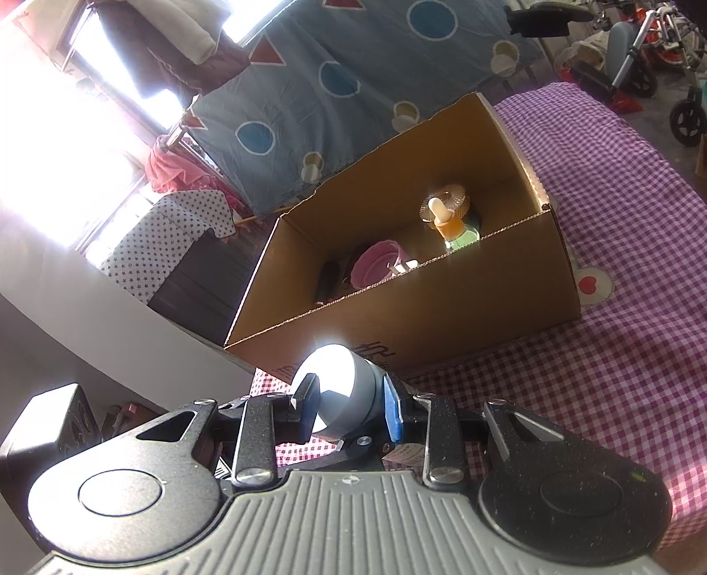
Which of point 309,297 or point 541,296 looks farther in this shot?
point 309,297

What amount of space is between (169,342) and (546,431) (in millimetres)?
1084

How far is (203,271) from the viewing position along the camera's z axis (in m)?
1.192

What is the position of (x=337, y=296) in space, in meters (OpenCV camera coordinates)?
(-0.016, -0.007, 0.409)

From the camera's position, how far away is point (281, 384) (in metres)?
0.391

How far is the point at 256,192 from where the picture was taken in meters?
1.715

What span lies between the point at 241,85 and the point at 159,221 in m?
0.773

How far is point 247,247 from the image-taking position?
1.864 meters

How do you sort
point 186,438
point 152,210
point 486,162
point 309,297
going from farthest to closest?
point 152,210
point 309,297
point 486,162
point 186,438

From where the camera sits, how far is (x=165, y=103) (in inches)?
62.09

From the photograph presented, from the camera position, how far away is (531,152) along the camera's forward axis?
1.056 ft

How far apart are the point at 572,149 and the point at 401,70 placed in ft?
3.943

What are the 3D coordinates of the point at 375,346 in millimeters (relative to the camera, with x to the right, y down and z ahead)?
(19, 34, 254)

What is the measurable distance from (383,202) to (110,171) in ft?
6.717

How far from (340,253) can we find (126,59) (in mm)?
1045

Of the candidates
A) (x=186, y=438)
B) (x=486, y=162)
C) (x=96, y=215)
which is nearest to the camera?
(x=186, y=438)

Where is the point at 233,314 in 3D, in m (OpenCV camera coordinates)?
(-0.471, 0.049, 1.264)

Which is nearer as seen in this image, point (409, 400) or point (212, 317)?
point (409, 400)

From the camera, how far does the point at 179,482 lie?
1.96 inches

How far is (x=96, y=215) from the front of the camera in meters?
1.399

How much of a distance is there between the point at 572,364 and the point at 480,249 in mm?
108

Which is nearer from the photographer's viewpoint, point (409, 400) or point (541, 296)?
point (409, 400)

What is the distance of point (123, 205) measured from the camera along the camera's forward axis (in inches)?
59.12
